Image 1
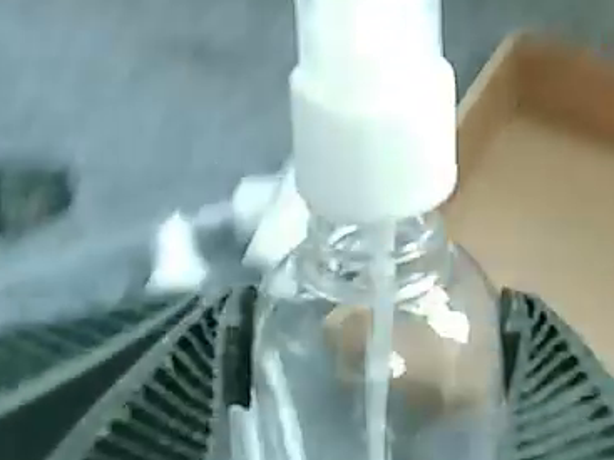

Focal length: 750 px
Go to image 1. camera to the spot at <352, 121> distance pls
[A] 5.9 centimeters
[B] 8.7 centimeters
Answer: B
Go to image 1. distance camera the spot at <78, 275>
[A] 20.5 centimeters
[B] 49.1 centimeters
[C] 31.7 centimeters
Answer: C
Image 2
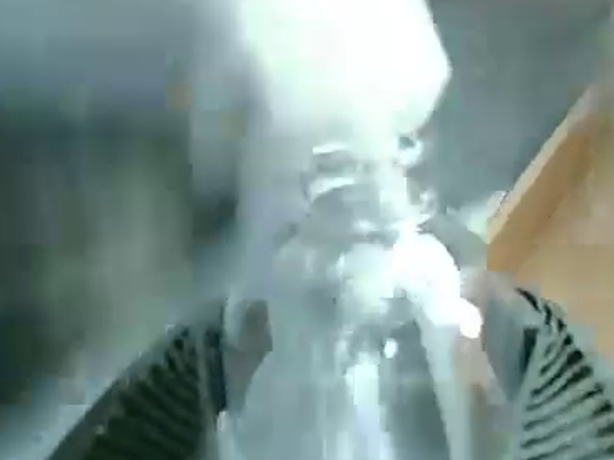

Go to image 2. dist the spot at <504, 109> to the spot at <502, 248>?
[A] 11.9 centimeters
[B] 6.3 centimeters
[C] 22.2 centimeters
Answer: A
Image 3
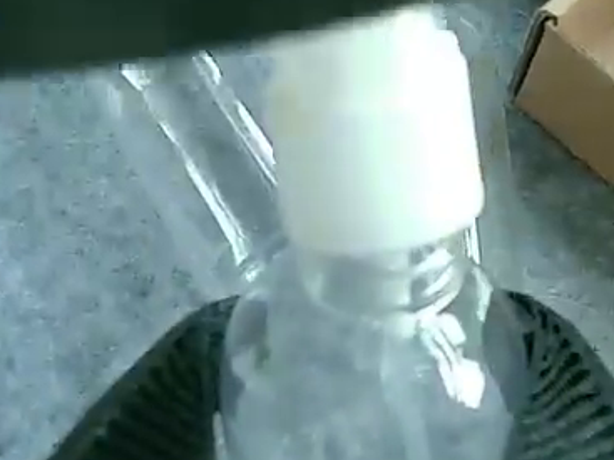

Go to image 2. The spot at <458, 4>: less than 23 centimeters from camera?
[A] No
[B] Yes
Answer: A
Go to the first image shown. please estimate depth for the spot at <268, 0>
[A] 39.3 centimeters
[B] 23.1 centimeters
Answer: A
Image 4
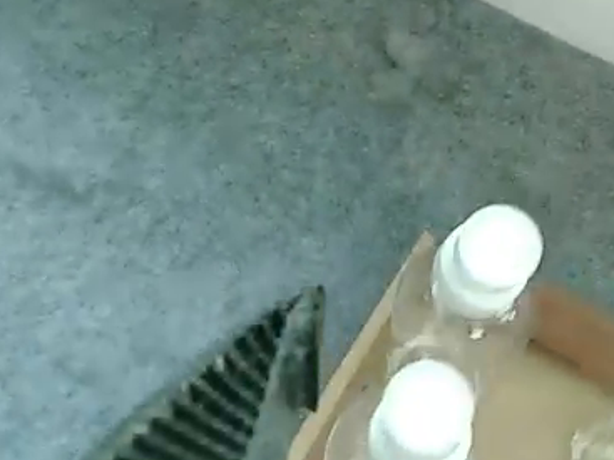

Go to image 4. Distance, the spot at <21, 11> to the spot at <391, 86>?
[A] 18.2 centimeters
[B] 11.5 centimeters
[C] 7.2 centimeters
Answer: A
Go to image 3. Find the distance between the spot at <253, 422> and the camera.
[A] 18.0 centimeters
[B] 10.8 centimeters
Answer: B
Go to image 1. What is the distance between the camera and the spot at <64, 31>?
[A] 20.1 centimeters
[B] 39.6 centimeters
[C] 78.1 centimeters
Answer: B
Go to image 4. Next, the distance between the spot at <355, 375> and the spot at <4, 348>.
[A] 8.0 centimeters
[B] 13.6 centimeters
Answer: B
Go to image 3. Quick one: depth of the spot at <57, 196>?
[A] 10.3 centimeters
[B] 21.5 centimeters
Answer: B
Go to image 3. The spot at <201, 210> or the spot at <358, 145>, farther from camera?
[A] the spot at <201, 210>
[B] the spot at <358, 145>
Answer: A
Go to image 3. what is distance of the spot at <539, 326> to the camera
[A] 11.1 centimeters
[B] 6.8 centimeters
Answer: A
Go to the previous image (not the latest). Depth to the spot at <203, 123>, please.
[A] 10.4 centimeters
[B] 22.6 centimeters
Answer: B
